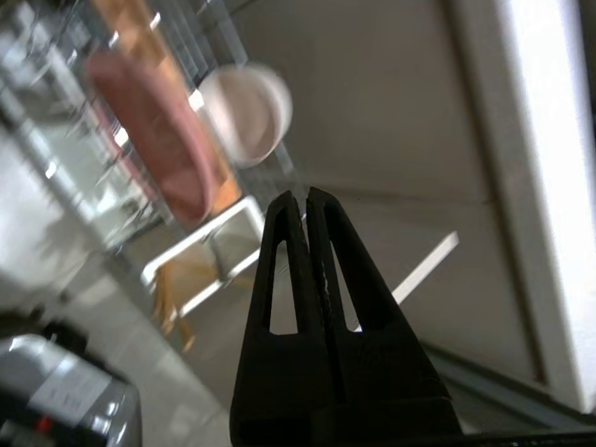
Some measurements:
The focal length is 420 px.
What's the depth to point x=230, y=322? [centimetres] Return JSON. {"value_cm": 46.6}
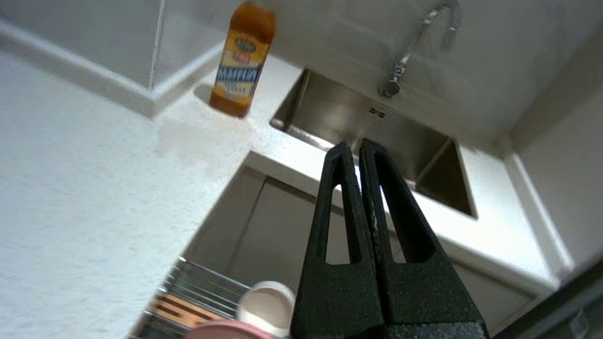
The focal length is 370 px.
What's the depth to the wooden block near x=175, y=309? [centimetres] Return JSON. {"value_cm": 66.2}
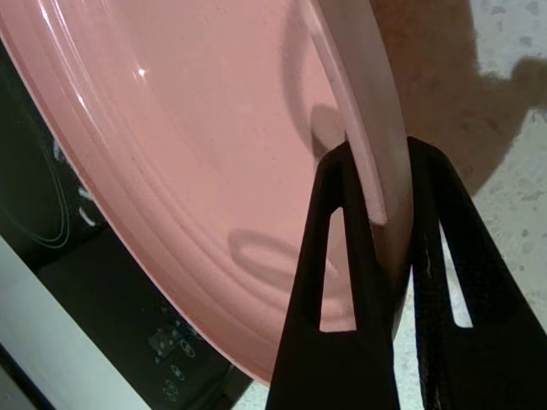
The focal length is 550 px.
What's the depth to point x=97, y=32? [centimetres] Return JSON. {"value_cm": 22.6}
